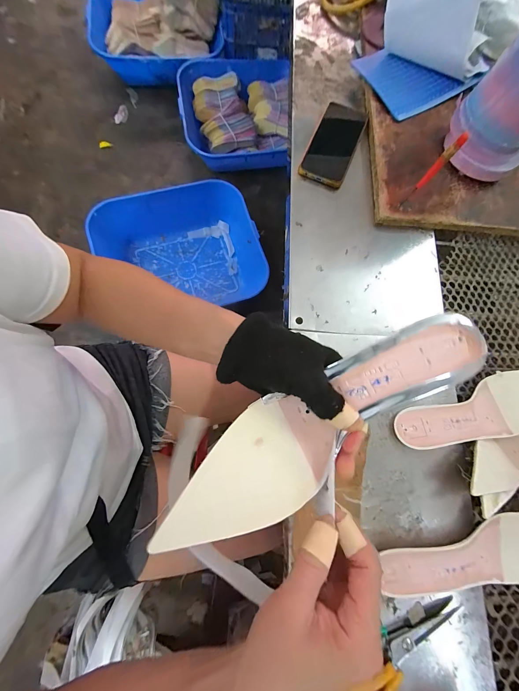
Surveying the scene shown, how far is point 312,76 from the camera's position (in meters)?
0.48

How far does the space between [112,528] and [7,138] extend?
1802 millimetres

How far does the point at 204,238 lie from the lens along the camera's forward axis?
116.8 cm

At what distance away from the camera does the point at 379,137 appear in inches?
17.43

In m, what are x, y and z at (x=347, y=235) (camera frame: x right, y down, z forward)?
(0.140, -0.174, 0.419)

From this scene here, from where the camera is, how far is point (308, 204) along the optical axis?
42.5 cm

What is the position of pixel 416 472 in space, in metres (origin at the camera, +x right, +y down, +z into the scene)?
(0.201, 0.163, 0.340)

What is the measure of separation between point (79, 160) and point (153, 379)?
1361mm

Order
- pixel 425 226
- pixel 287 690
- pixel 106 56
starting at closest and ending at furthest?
pixel 287 690 < pixel 425 226 < pixel 106 56

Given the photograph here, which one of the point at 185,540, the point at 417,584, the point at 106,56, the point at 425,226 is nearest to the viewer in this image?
the point at 185,540

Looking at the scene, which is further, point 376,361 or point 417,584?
point 417,584

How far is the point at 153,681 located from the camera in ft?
0.64

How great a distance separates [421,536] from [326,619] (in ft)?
0.76

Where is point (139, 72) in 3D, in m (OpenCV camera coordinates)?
(-0.557, -1.267, 1.229)

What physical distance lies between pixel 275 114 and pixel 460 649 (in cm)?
166.1

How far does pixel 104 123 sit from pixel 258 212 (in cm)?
82.5

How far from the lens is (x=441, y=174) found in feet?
1.41

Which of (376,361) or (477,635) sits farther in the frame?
(477,635)

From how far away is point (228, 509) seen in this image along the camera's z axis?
0.19 metres

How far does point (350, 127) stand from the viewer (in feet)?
1.50

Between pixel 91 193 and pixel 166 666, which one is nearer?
pixel 166 666

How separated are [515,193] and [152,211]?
1088 millimetres

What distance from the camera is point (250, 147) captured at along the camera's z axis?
1190 millimetres
